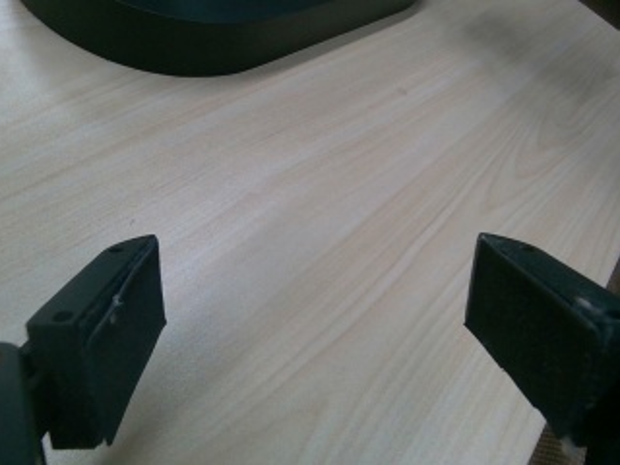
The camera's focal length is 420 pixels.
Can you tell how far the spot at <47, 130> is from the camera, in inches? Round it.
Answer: It's 6 in away.
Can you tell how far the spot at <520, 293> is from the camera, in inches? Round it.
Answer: It's 3 in away.
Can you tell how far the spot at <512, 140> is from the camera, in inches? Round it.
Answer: It's 11 in away.
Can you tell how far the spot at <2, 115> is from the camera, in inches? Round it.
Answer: It's 6 in away.
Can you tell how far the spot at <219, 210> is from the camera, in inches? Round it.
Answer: It's 6 in away.
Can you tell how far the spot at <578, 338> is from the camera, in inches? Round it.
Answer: It's 3 in away.
